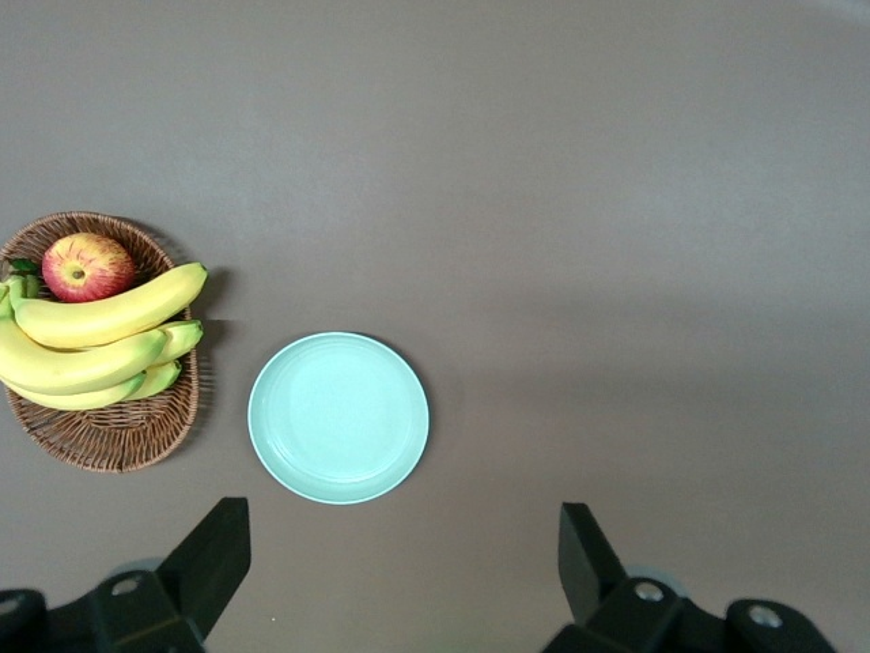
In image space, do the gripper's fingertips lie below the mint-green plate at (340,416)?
yes
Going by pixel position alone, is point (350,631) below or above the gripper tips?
below
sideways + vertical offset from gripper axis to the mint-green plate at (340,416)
0.103 m left and 0.072 m down
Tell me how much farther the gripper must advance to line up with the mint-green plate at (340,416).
0.431 m
